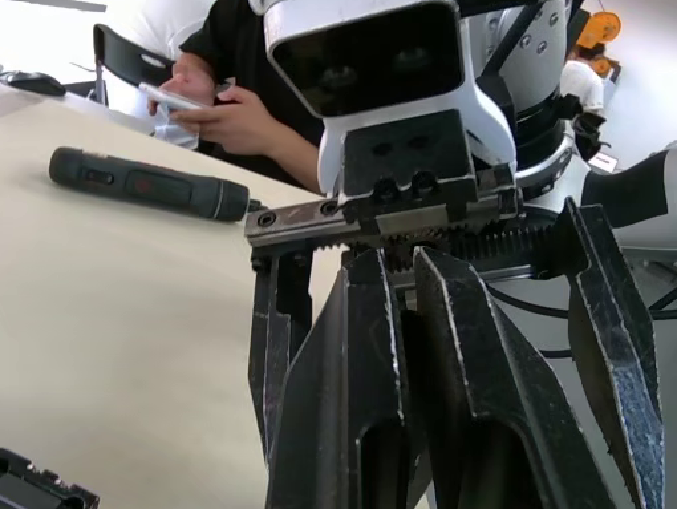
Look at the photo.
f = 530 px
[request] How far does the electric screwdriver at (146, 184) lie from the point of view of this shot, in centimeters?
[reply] 48.0
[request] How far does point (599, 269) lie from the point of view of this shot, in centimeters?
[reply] 11.8
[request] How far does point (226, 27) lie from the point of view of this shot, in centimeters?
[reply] 96.7
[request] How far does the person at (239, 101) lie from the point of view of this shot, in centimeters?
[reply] 89.1
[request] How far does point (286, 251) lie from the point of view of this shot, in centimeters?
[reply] 14.4
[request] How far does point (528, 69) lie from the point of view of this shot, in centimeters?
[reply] 21.6
